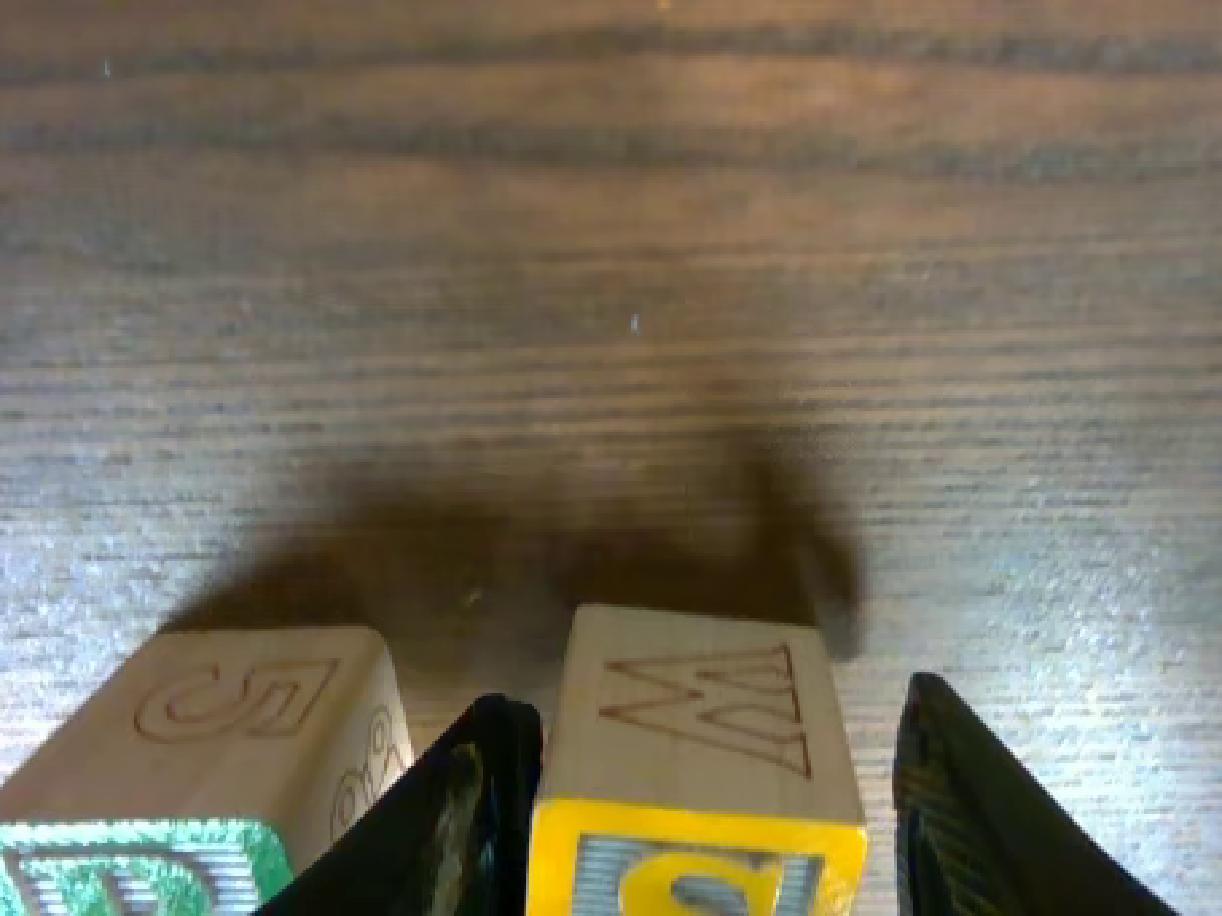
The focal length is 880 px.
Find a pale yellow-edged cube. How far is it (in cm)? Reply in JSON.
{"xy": [699, 812], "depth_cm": 7.6}
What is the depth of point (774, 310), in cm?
9.2
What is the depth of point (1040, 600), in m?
0.104
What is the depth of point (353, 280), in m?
0.091
